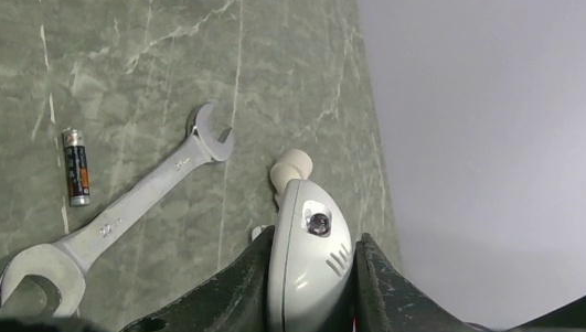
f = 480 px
Input: How far is point column 166, row 266 from me, looking through this camera, in cm?
Output: 32 cm
Input: Need to know the nearer one: point column 341, row 2 or point column 120, row 49.
Output: point column 120, row 49
Input: am i right that point column 341, row 81 is further from camera than point column 266, row 313
Write 1 for yes and 0 for no.
Output: 1
Input: Estimate the camera's range to point column 91, row 163. Answer in cm.
Output: 29 cm
Input: So how far away from us is point column 377, row 295 in this picture, in cm?
Output: 9 cm
Input: How far is it from point column 91, row 163 over to point column 120, row 49, in cm?
Output: 9 cm
